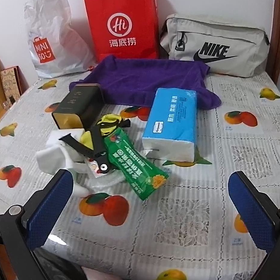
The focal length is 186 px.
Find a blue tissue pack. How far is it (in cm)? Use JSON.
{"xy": [172, 121], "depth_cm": 32.0}
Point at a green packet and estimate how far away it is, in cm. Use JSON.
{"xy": [137, 163], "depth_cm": 28.0}
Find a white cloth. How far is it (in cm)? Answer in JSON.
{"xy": [56, 155], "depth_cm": 27.8}
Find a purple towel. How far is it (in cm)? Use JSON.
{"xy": [149, 78], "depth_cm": 56.0}
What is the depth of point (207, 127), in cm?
38.5
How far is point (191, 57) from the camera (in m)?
0.565
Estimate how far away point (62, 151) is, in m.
0.277
